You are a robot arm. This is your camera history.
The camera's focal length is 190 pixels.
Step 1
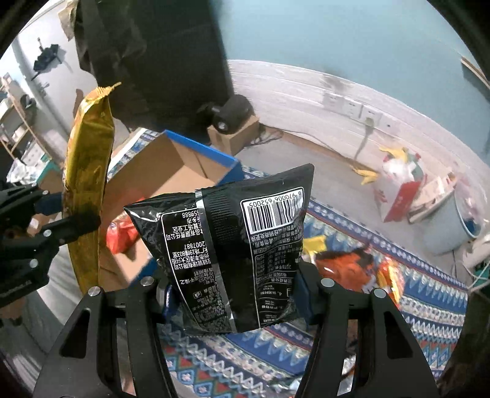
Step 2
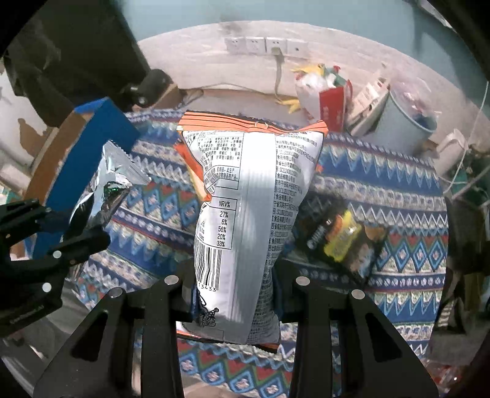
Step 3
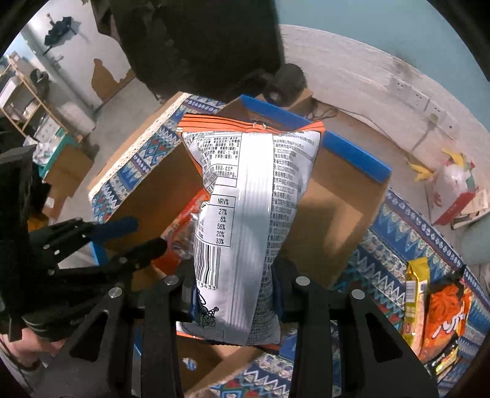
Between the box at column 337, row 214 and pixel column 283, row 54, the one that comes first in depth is the box at column 337, row 214.
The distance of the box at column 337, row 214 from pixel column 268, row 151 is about 21.1 cm.
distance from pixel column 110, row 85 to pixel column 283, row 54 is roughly 211.3 cm
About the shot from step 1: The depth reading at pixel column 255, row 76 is 77.8 cm.
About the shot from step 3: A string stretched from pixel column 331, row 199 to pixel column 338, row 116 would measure 74.5 cm.
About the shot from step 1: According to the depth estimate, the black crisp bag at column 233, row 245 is 7.5 cm from the camera.
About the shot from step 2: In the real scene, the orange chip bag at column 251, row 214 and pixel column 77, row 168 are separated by 30.2 cm, point to point.
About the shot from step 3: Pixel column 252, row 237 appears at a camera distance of 7.1 cm.
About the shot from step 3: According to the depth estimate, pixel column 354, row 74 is 52.5 cm from the camera.
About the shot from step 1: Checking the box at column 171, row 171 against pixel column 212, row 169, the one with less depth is pixel column 212, row 169.
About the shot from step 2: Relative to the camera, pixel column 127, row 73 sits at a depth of 70.3 cm.
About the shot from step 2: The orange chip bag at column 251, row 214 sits 7.1 cm from the camera.
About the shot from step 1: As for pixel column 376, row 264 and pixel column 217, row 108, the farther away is pixel column 217, row 108.
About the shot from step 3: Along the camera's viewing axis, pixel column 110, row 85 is 160.7 cm out.
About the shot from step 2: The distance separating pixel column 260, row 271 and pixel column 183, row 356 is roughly 20.7 cm.
